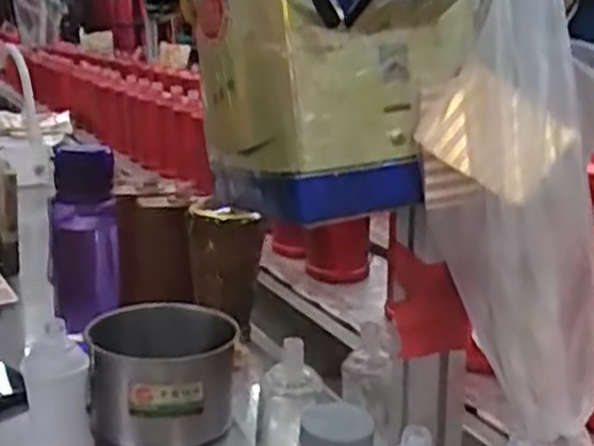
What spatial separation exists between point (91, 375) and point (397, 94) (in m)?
0.406

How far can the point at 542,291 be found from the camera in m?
0.488

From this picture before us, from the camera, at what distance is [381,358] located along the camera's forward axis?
2.262 ft

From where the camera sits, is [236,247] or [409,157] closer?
[409,157]

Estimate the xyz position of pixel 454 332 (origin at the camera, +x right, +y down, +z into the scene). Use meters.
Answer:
(0.111, 0.077, 0.590)

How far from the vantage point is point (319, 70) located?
1.493 ft

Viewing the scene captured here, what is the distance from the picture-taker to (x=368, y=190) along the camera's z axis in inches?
19.31

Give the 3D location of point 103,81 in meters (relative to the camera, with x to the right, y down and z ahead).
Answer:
(-0.502, -0.368, 2.142)

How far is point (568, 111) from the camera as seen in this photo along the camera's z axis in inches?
18.93

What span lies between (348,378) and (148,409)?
0.173 metres

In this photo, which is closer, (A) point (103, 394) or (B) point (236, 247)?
(A) point (103, 394)

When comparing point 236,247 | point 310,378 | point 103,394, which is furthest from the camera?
point 236,247

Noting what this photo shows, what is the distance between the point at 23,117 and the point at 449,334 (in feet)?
6.608

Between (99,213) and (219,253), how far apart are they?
138mm

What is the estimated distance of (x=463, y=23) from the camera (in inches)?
18.96

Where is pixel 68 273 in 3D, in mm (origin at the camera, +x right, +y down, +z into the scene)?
(-281, 62, 1022)

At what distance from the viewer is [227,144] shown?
0.558 m

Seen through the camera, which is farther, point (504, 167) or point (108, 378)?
point (108, 378)

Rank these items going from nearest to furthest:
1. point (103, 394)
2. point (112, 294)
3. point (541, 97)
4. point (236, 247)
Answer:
point (541, 97) → point (103, 394) → point (236, 247) → point (112, 294)

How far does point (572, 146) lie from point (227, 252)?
19.73 inches

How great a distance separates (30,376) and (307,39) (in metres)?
0.407

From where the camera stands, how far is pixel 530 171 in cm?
49.3

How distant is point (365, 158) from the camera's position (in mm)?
481
